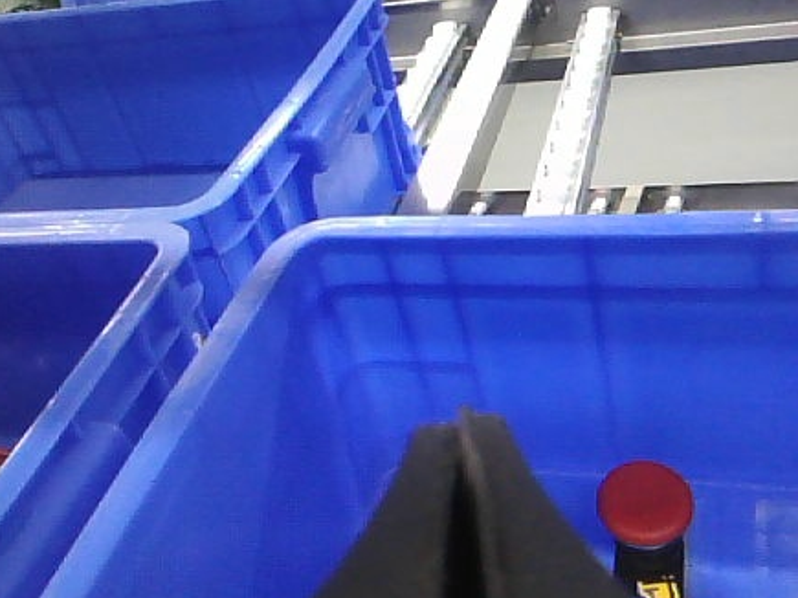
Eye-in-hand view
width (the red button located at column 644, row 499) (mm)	36
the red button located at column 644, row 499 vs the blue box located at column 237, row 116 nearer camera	red button
